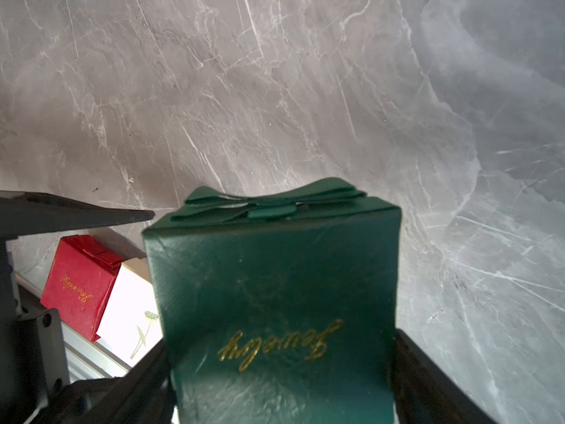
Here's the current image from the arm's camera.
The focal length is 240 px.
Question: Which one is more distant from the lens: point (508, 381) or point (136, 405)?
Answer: point (508, 381)

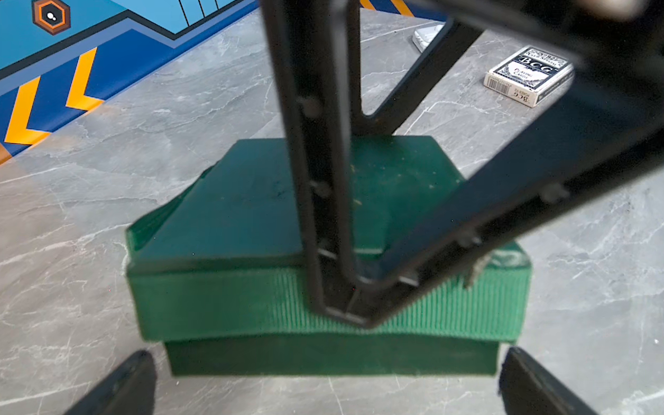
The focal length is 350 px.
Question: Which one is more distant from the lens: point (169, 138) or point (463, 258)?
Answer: point (169, 138)

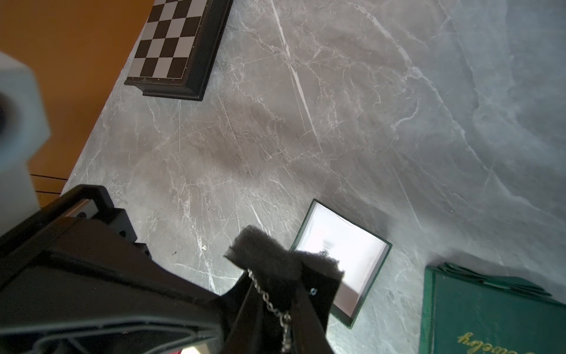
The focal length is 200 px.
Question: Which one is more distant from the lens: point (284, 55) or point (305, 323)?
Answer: point (284, 55)

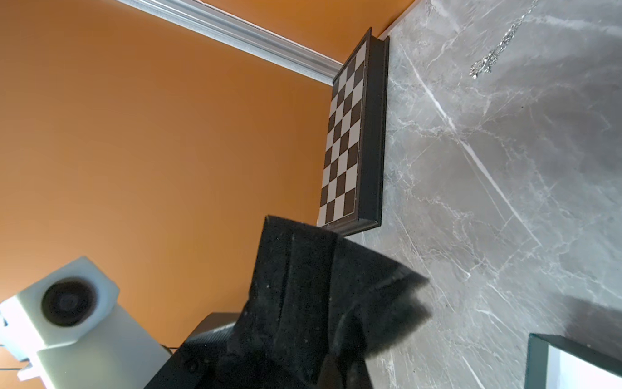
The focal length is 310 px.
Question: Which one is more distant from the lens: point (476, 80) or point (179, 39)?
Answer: point (179, 39)

